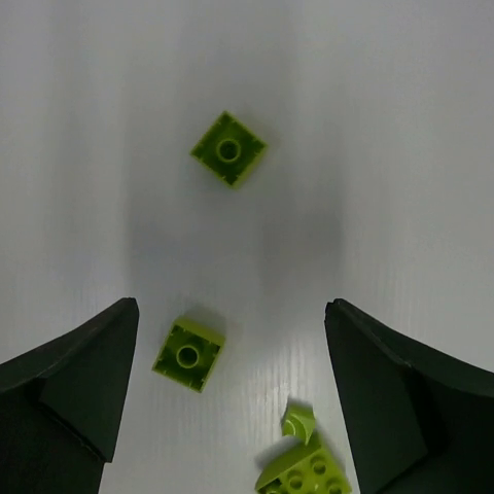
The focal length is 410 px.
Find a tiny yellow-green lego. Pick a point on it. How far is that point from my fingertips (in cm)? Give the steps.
Where the fingertips would meet: at (230, 311), depth ~ 14.9 cm
Tiny yellow-green lego: at (300, 419), depth ~ 24.0 cm
Ahead = object depth - fingertip depth = 24.0 - 14.9 = 9.1 cm
Right of the fingertips ~ 4.0 cm
Down from the fingertips ~ 7.8 cm
Straight-line distance = sqrt(ahead**2 + right**2 + down**2) = sqrt(9.1**2 + 4.0**2 + 7.8**2) = 12.6 cm
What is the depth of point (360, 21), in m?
0.24
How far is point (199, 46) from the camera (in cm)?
24.6
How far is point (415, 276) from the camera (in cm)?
24.3
